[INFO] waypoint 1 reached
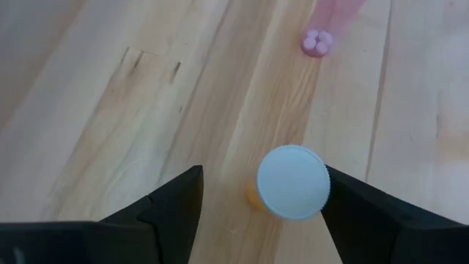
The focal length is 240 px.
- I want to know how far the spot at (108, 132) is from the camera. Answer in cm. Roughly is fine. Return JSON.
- {"result_cm": 14}
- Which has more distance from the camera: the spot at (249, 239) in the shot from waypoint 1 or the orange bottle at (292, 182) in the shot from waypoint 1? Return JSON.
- {"result": "spot at (249, 239) in the shot from waypoint 1"}
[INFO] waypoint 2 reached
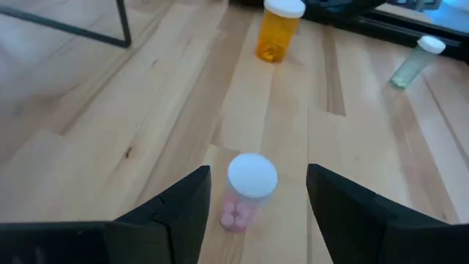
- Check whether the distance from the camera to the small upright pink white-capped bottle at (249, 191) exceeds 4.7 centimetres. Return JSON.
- {"result": true}
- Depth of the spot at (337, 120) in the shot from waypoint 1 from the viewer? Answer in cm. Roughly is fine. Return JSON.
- {"result_cm": 16}
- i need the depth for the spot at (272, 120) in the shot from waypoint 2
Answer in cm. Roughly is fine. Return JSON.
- {"result_cm": 24}
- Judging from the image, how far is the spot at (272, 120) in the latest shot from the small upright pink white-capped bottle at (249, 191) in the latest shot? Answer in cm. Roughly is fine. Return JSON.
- {"result_cm": 13}
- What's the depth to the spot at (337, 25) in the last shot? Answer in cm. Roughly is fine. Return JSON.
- {"result_cm": 39}
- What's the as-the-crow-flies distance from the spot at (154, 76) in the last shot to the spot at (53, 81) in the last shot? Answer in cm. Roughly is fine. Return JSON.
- {"result_cm": 9}
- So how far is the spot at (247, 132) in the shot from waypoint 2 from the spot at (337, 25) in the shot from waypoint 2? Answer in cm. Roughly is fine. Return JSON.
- {"result_cm": 29}
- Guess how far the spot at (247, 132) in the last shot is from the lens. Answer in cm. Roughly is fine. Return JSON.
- {"result_cm": 22}
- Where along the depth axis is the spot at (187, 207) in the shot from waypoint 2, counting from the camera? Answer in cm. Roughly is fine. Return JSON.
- {"result_cm": 7}
